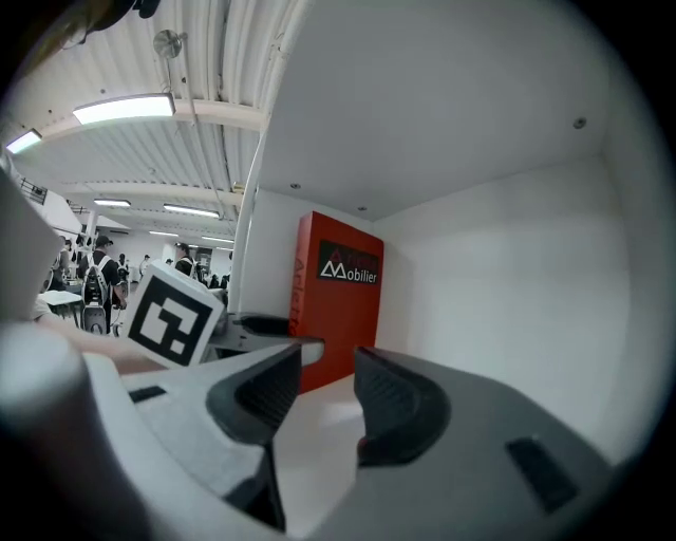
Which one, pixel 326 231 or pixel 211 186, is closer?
pixel 326 231

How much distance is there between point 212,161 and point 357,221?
101.16 inches

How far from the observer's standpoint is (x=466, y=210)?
170 mm

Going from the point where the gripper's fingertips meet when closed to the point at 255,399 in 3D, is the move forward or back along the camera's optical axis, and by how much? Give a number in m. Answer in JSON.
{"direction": "back", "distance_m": 0.054}

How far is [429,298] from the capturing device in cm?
21.1

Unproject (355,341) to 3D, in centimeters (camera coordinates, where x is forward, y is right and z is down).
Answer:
(26.4, 3.6, 12.7)

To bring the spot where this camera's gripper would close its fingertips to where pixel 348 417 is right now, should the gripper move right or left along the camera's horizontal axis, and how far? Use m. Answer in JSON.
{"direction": "right", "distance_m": 0.023}

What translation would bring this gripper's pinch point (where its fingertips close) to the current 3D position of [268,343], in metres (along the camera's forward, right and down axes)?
(0.035, -0.058, 0.020)

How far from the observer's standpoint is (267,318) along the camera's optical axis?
21.4 centimetres

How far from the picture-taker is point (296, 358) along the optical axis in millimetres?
94

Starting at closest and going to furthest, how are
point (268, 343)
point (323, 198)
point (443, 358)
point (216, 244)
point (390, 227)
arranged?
point (268, 343), point (443, 358), point (323, 198), point (390, 227), point (216, 244)

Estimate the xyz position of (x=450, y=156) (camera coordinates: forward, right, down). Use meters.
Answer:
(0.130, 0.126, -0.123)

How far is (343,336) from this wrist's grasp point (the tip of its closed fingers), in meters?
0.157

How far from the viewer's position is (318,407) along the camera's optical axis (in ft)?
0.554

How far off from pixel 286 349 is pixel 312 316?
0.426 feet

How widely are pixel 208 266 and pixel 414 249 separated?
443.7 cm

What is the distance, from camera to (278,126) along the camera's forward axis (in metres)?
0.120

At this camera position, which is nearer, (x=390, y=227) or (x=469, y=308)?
(x=469, y=308)

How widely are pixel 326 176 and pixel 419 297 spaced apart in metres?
0.223

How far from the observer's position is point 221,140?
1.312 meters

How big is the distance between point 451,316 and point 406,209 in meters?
0.190

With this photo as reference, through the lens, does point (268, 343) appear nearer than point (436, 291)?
Yes

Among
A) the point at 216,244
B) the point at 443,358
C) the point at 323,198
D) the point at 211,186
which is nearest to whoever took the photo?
the point at 443,358

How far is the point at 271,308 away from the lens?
0.779ft

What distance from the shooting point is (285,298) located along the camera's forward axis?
24.8 cm

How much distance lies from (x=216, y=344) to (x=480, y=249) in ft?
0.961

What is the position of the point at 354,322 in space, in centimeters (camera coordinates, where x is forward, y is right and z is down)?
(26.3, 3.3, 9.1)
